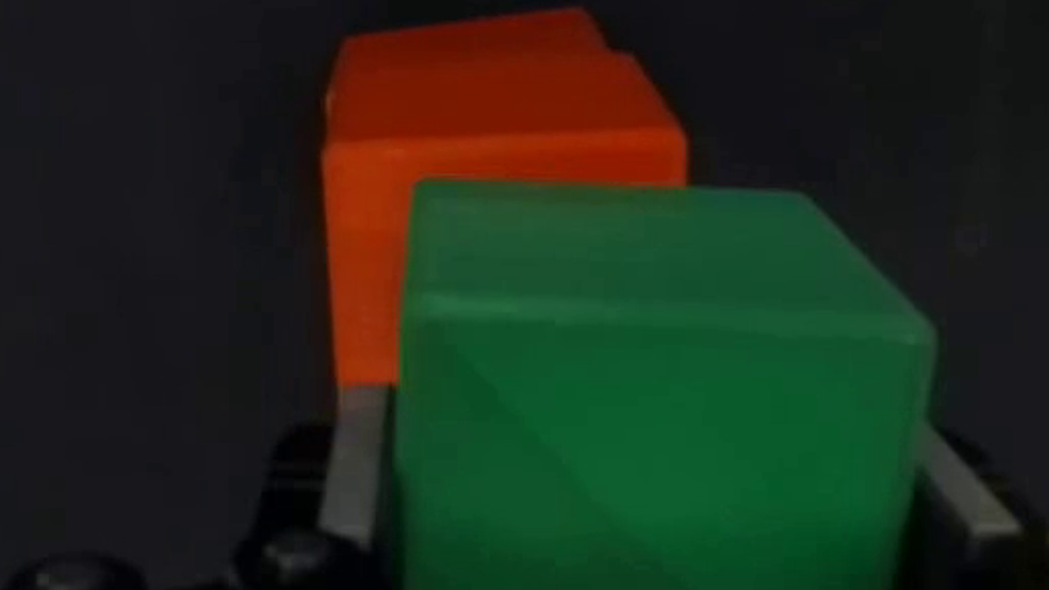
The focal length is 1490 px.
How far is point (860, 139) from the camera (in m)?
0.313
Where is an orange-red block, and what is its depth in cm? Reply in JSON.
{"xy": [472, 99], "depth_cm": 22.9}
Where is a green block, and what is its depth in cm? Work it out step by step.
Position in the image: (662, 390)
Opposite edges: (395, 452), (908, 485)
Size in pixels = sqrt((908 - 395)**2 + (485 - 452)**2) = 514 px
Real size ~ 5.0 cm
Depth = focal length * real size / size in pixels = 1490 * 5.0 / 514 = 14.5 cm
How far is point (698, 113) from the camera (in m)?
0.313
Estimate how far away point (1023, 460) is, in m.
0.342
